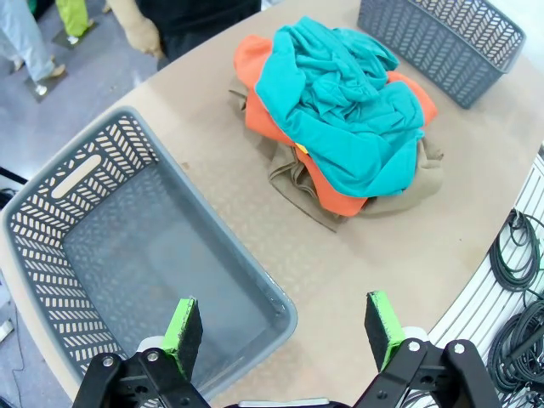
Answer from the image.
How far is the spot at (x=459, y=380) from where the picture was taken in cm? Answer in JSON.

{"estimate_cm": 7.2}

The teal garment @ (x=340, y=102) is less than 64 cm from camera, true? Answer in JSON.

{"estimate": true}

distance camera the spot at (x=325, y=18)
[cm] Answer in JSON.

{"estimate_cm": 52.6}

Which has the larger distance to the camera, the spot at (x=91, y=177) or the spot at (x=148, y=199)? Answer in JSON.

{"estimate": "spot at (x=148, y=199)"}

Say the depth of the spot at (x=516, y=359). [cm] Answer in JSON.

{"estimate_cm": 41.1}

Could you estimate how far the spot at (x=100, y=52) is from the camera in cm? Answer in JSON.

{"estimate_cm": 161.6}

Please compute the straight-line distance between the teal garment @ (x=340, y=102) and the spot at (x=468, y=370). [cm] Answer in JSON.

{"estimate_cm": 29.7}

